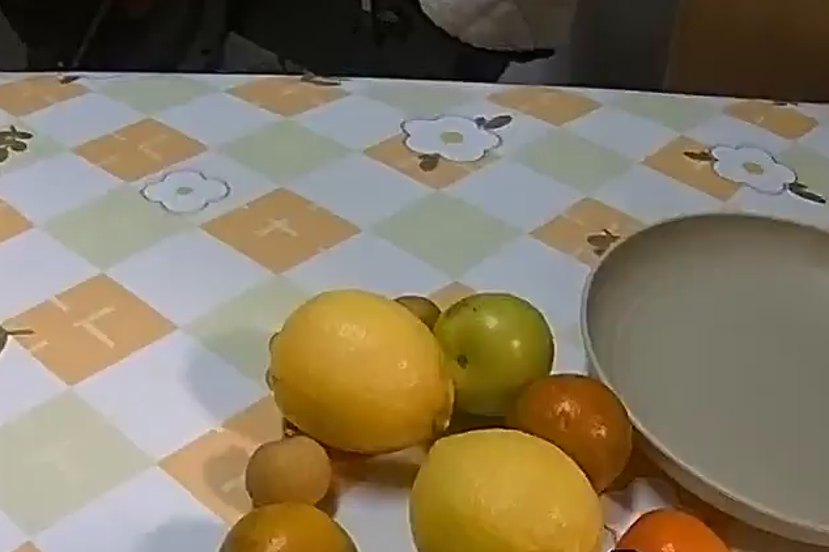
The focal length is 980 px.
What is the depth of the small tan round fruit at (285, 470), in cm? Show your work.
Actual size ~ 3.0 cm
Edges: (244, 473), (334, 468)
Size in pixels = sqrt((334 - 244)**2 + (473 - 468)**2) = 90 px
Distance = focal length * actual size / size in pixels = 980 * 3.0 / 90 = 32.7 cm
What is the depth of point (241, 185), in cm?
49.9
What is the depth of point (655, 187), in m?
0.50
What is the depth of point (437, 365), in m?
0.33
